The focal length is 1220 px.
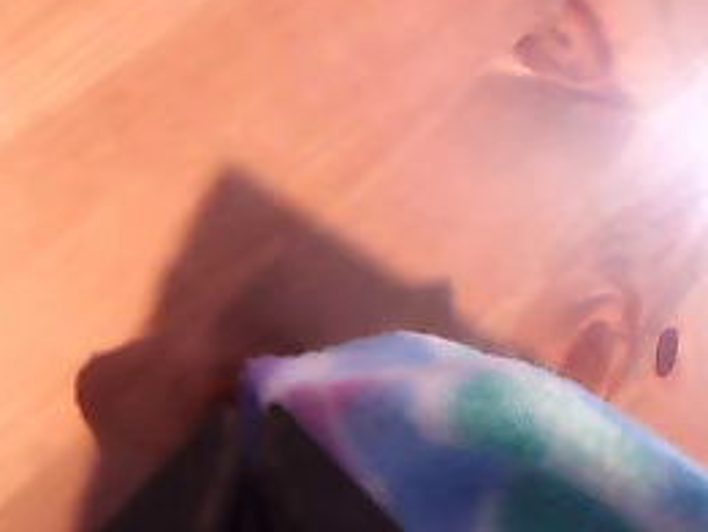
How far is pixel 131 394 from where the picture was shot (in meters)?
0.20

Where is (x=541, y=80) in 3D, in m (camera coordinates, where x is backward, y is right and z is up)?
(-0.287, 0.043, 0.043)

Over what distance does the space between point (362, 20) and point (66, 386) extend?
9.5 cm

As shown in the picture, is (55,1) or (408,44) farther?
(408,44)

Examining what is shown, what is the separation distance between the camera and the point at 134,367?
0.659 feet

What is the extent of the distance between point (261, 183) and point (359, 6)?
0.143ft

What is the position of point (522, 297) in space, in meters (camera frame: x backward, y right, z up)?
(-0.285, 0.038, -0.007)

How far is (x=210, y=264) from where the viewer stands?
0.698 ft

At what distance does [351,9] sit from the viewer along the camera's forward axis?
23.7 centimetres

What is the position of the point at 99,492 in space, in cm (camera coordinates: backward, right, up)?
(-19.7, -4.1, -3.7)

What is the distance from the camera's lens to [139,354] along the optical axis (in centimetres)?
20.1

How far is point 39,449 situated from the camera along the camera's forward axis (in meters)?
0.19

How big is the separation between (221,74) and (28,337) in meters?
0.06

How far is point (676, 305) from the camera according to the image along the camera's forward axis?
1.112 ft

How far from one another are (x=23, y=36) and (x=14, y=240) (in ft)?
0.10

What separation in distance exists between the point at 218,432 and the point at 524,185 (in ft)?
0.56

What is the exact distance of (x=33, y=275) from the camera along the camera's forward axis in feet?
0.61

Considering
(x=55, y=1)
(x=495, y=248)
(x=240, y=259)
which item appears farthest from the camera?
(x=495, y=248)

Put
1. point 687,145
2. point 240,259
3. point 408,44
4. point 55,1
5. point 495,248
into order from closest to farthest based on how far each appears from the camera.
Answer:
point 55,1, point 240,259, point 408,44, point 495,248, point 687,145

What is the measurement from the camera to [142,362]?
0.20 meters

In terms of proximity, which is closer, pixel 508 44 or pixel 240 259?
pixel 240 259

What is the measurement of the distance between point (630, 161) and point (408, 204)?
89 mm

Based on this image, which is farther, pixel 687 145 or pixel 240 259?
pixel 687 145
